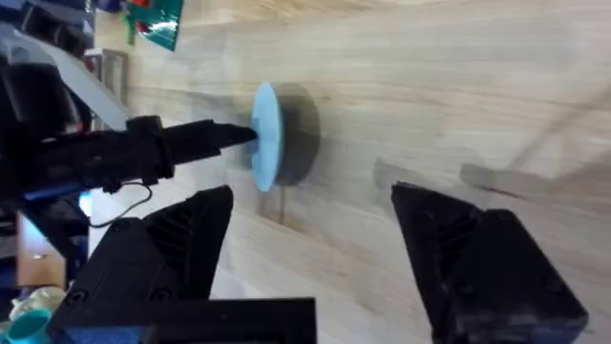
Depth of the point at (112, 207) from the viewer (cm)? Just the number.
71

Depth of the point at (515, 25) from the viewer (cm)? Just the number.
25

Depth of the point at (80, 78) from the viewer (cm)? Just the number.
33

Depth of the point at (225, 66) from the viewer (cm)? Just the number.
45

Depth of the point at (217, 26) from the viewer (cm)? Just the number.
46

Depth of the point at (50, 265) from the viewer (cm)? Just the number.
127

